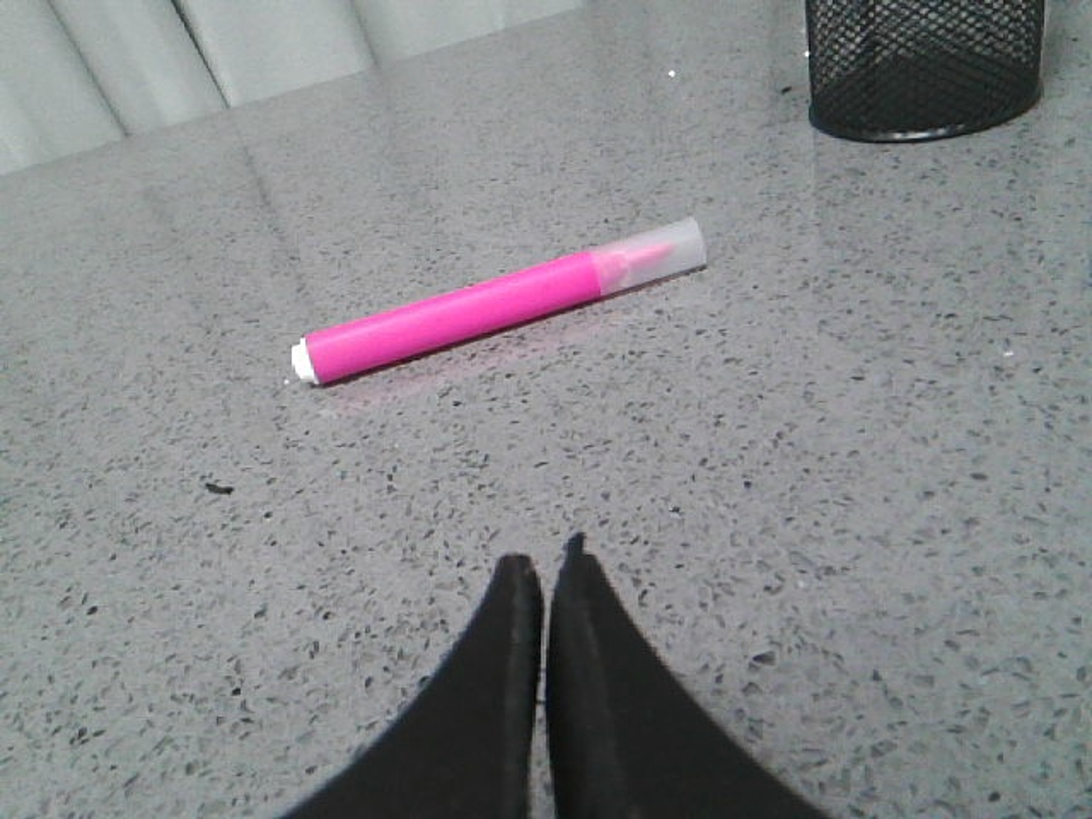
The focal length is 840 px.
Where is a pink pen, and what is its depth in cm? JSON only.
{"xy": [343, 350], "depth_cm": 25.5}
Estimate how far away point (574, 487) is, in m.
0.20
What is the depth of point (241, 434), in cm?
25.3
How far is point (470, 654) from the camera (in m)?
0.09
